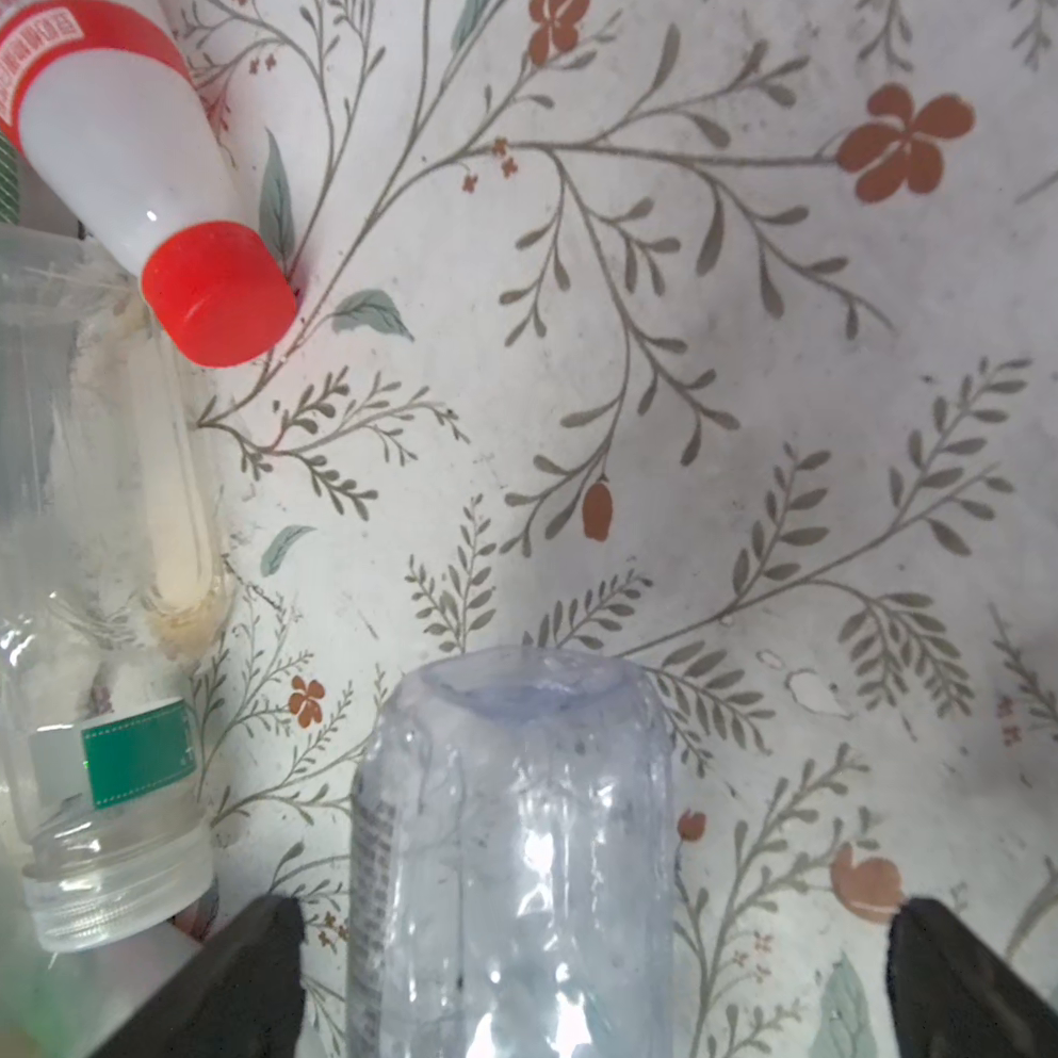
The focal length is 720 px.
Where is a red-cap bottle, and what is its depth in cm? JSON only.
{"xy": [102, 120], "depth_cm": 16.6}
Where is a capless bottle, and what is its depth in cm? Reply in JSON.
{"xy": [49, 576], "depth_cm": 16.7}
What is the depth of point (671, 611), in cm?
13.9
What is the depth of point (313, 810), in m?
0.192
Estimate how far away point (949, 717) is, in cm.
11.6
